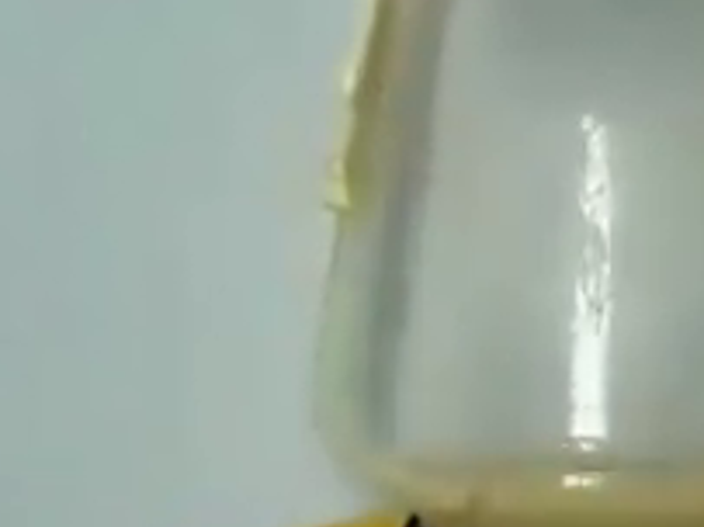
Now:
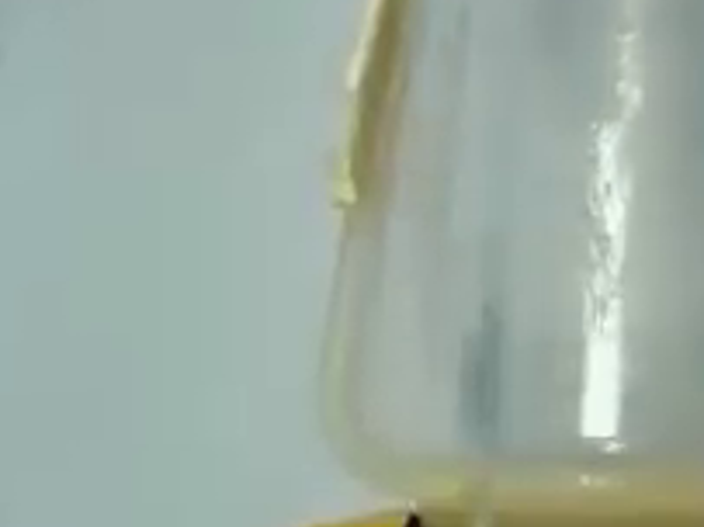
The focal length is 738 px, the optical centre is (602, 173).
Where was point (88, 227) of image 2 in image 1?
out of view
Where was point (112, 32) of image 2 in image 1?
out of view
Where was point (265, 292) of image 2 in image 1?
out of view
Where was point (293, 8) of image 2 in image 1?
out of view
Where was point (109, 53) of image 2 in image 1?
out of view
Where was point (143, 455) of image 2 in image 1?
out of view
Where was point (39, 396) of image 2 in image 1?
out of view
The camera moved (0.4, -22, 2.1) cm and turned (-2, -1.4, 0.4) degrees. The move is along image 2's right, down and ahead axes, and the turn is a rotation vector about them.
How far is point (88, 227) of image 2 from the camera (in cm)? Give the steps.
Same point in image 1: out of view, so can't triangulate
Depth ≈ 28.4 cm
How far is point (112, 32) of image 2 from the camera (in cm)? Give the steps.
Same point in image 1: out of view, so can't triangulate
Depth ≈ 34.6 cm
